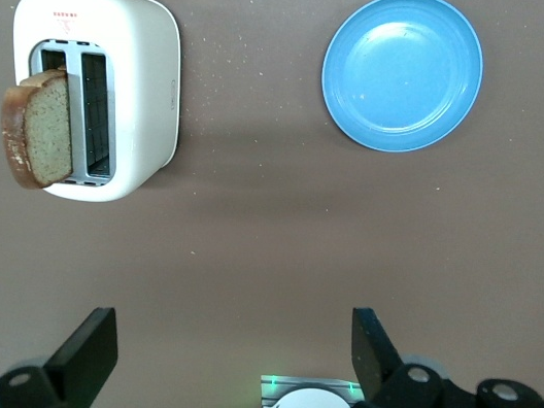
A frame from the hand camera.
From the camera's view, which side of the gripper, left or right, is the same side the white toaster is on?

left

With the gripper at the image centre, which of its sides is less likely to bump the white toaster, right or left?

right

